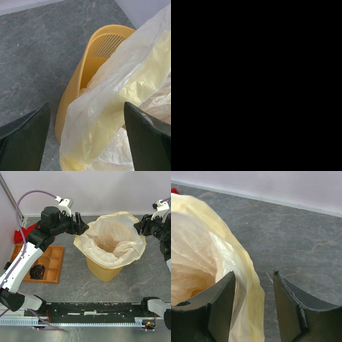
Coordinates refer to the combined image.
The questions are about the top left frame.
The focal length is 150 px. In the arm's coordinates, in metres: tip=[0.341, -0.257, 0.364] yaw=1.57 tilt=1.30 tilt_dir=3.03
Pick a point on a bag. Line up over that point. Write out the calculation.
Bag: at (113, 92)
Spot straight below the gripper: (86, 105)
Gap right in the image ≈ 0.019 m
Gap up in the image ≈ 0.008 m
Image right, in the arm's axes = (cos(yaw), sin(yaw)) = (cos(1.57), sin(1.57)) = (0.001, 1.000)
Image up, in the arm's axes = (-sin(yaw), cos(yaw)) = (-1.000, 0.001)
Move = gap right × image right + gap up × image up = 0.019 × (0.001, 1.000) + 0.008 × (-1.000, 0.001) = (-0.008, 0.019) m
Target = tip + move = (0.341, -0.257) + (-0.008, 0.019) = (0.333, -0.238) m
Length of the move = √((-0.008)² + 0.019²) = 0.021 m
Lined up to begin with (within 0.02 m)? 0.021 ≥ 0.02, so no
